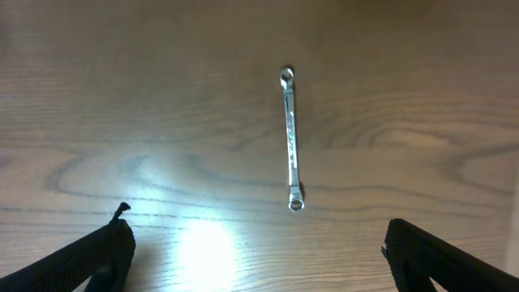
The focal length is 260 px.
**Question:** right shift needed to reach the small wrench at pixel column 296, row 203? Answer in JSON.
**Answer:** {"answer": true}

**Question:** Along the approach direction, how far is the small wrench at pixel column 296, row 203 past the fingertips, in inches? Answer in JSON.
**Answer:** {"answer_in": 7.3}

